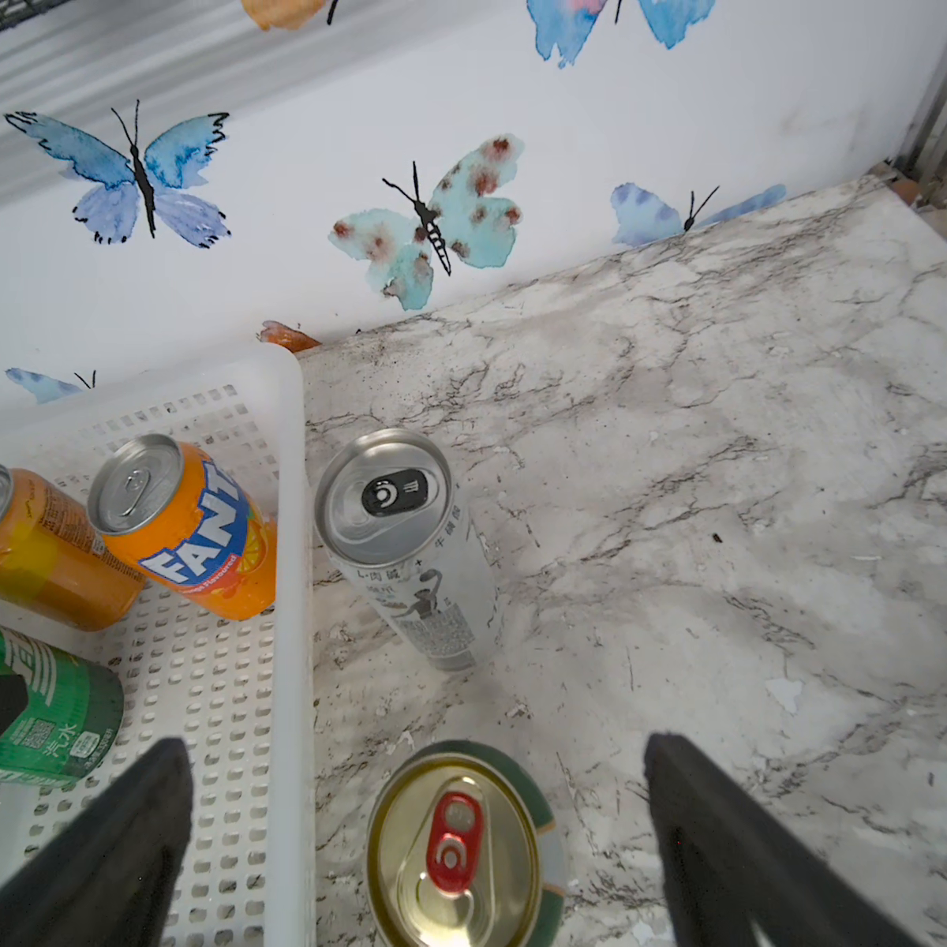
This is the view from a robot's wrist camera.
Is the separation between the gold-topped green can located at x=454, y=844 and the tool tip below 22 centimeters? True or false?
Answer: true
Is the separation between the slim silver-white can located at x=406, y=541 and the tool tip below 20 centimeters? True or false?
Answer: true
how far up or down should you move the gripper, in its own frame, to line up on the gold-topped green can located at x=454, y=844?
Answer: down: 7.8 centimeters
